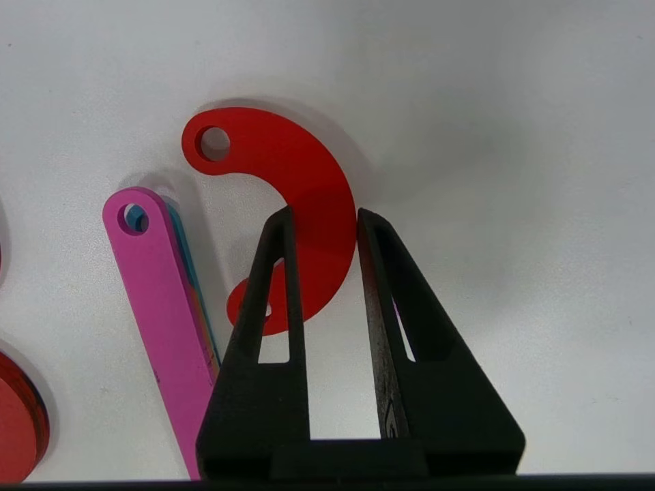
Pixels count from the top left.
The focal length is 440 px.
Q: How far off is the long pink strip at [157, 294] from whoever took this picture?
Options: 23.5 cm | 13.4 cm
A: 13.4 cm
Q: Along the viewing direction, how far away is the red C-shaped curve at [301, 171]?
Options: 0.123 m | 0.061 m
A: 0.123 m
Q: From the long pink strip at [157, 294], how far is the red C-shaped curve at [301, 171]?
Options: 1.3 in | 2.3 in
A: 2.3 in
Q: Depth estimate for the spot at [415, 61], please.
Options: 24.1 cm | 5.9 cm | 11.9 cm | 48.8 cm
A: 11.9 cm
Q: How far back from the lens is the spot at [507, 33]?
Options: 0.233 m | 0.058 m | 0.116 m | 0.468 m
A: 0.116 m
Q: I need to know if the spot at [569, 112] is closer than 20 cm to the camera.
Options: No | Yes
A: Yes
